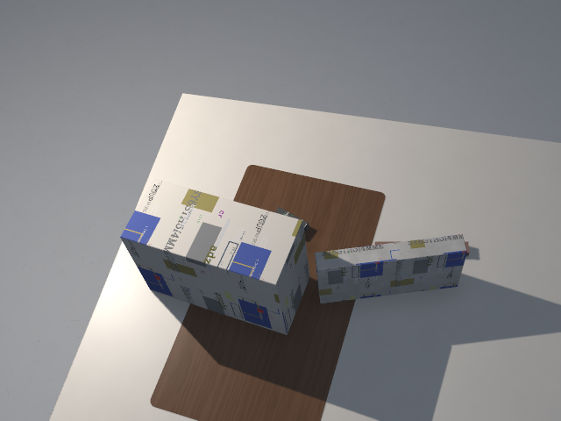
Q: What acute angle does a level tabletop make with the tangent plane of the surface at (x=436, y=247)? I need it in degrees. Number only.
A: 0
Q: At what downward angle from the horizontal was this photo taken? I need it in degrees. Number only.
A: 58
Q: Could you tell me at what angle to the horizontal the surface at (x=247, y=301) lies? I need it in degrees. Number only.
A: 90
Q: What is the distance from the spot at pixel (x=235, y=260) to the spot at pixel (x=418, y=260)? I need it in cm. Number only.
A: 27
